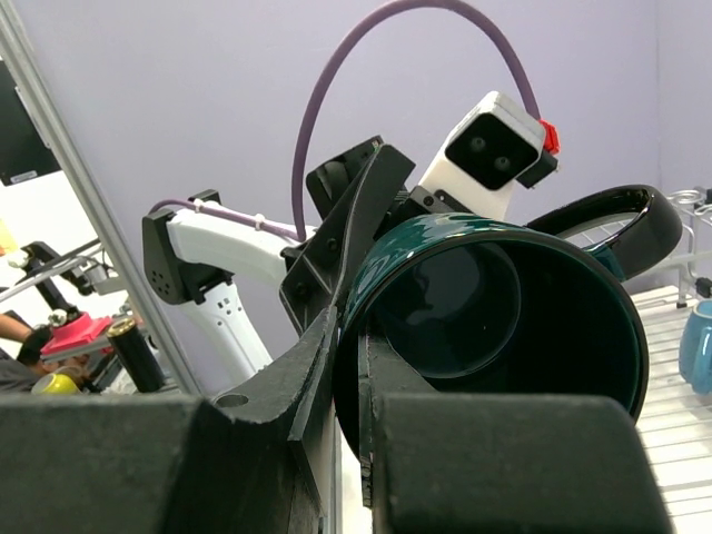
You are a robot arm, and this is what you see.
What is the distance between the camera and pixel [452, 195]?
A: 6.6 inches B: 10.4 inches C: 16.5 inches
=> B
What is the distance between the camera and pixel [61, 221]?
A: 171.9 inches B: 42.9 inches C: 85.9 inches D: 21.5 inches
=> C
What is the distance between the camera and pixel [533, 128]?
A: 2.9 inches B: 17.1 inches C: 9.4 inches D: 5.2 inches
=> C
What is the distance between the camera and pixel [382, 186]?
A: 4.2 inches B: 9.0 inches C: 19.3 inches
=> B
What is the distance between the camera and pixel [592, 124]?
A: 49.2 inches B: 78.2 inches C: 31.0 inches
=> C
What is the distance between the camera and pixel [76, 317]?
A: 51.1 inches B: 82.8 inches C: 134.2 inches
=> A
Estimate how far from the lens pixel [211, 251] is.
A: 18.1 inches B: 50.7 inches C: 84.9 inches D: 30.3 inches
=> A
